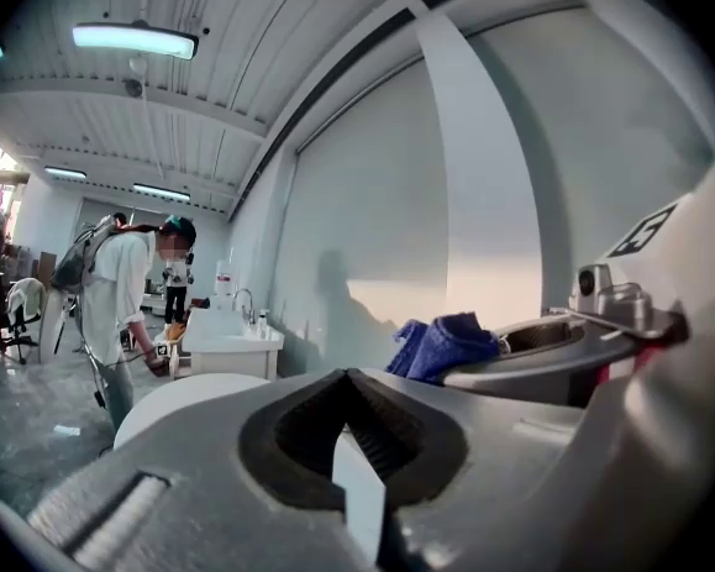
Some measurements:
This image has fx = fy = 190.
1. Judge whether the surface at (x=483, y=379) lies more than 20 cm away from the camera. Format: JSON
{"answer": false}
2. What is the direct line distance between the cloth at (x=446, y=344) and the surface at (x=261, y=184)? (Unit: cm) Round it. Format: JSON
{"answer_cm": 237}
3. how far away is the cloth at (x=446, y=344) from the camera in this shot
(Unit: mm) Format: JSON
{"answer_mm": 98}
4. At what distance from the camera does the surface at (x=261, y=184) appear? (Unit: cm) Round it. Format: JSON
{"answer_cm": 180}
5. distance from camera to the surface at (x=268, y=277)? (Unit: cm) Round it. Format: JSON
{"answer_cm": 161}
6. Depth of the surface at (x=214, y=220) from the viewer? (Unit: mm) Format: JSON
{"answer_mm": 3392}
